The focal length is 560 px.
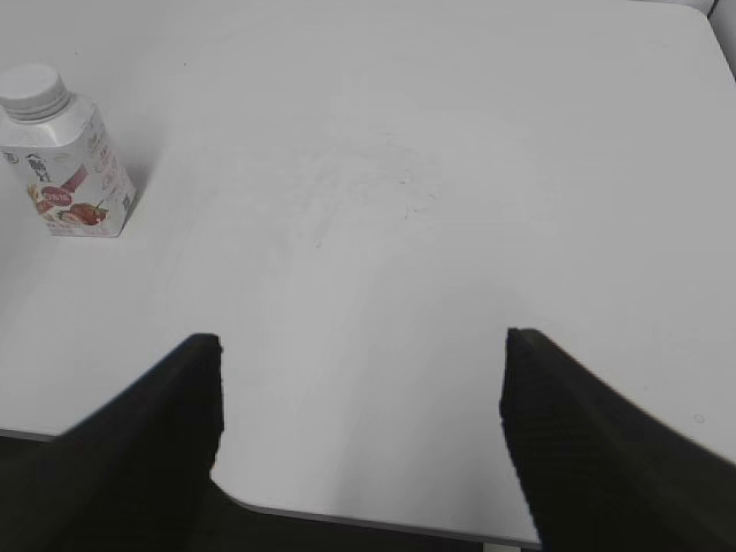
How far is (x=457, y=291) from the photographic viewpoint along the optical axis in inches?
16.31

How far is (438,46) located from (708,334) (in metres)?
0.382

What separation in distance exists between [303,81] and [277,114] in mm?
55

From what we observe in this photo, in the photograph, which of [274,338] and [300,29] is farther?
[300,29]

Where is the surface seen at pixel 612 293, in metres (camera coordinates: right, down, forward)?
(0.176, 0.028, 0.413)

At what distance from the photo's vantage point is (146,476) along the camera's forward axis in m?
0.083

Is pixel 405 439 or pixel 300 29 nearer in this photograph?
pixel 405 439

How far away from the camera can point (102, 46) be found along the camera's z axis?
0.599 m

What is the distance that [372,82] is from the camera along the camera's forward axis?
56.5 centimetres

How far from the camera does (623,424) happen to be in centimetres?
8.2

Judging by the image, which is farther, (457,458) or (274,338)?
(274,338)

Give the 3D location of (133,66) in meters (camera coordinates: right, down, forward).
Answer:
(-0.241, -0.193, 0.579)

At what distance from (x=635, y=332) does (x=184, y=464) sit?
36.6 centimetres

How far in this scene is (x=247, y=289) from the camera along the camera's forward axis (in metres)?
0.414

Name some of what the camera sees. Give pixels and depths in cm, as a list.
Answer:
- bottle (73, 167): 38.6 cm

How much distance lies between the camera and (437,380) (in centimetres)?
37.1

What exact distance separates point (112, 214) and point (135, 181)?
5.9 centimetres

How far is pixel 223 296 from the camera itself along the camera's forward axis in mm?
410
